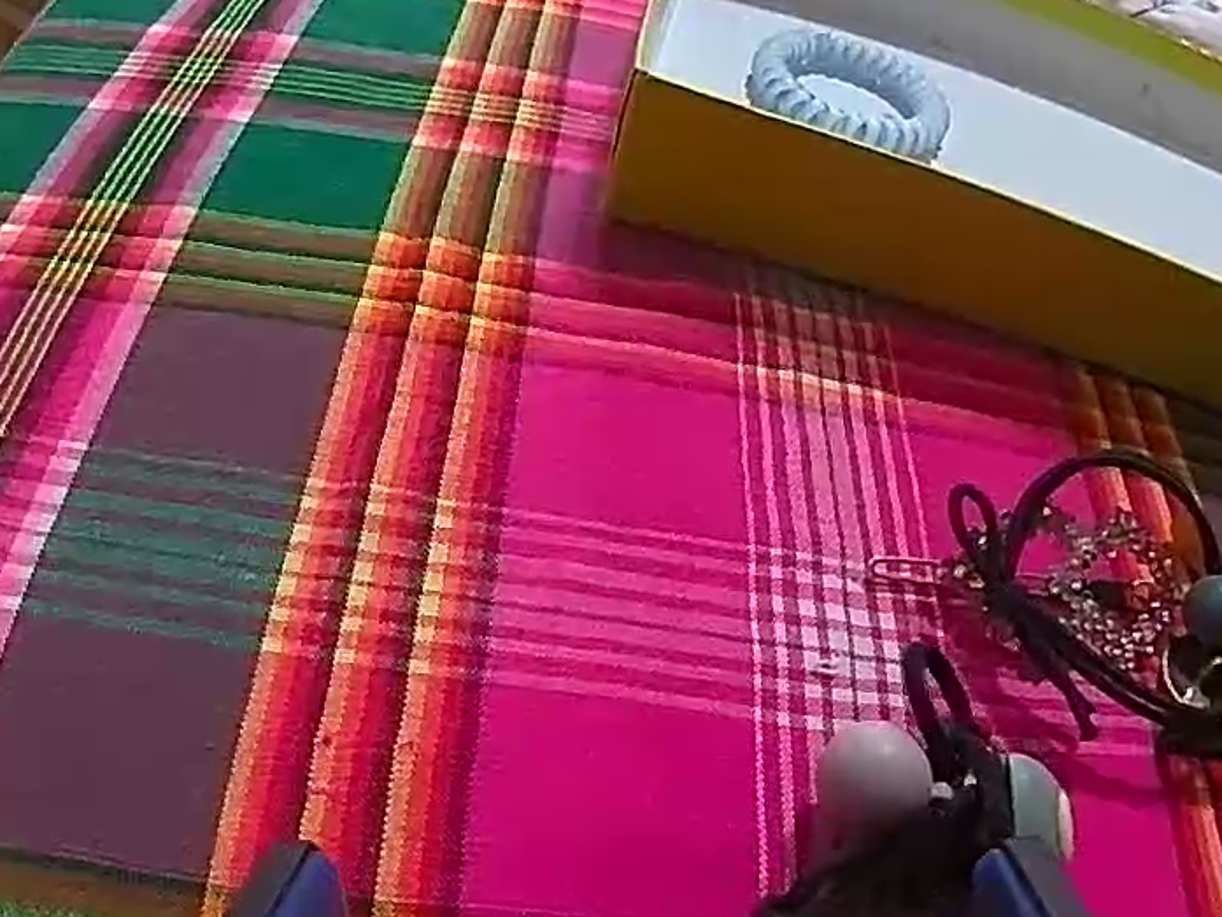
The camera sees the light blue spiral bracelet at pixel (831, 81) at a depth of 0.27 m.
